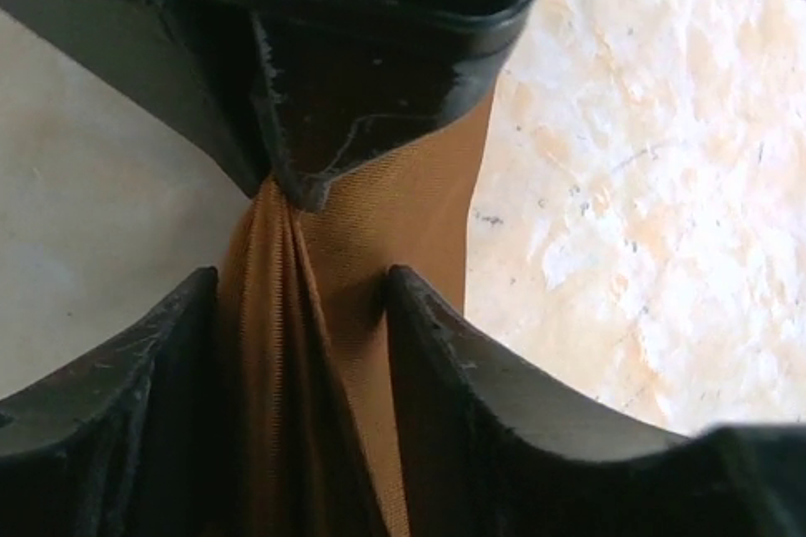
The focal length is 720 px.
Is the cloth at (309,521) positioned less than 3 in from the arm's fingertips? (yes/no) -> Yes
